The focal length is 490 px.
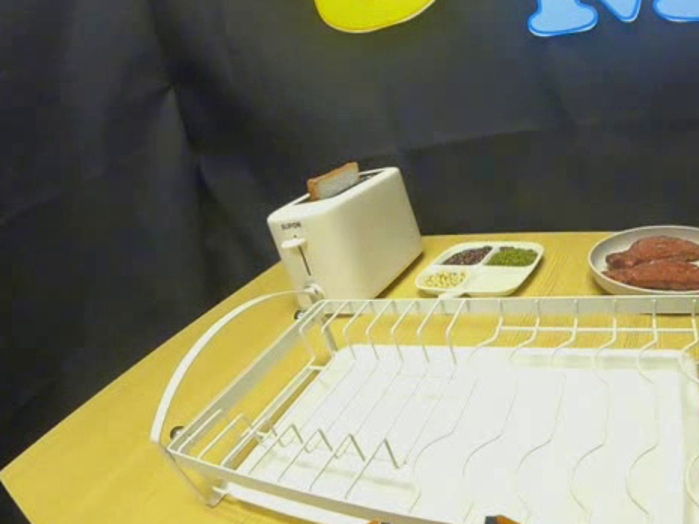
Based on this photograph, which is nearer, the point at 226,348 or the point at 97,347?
the point at 226,348

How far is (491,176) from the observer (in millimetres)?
777

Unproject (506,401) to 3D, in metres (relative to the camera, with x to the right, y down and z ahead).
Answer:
(0.123, 0.125, 0.360)

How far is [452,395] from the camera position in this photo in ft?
1.28

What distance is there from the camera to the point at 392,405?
15.89 inches

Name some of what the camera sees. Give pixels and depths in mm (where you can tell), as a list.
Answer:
- divided snack tray [481,262]: 649 mm
- white wire dish rack [466,425]
- white toaster [345,228]: 605 mm

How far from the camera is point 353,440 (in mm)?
355

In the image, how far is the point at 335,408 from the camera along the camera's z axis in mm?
426

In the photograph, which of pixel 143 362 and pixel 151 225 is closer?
pixel 143 362

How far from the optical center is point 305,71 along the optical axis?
0.86m

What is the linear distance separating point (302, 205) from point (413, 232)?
7.56 inches

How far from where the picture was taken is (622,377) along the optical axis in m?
0.34

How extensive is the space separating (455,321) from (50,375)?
2.792ft

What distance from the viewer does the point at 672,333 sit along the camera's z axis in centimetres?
37.2

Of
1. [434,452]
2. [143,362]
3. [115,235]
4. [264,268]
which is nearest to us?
[434,452]

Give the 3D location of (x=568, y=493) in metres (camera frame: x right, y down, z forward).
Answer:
(0.131, 0.160, 0.247)

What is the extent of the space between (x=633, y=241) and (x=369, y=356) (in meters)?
0.38

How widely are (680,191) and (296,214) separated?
547mm
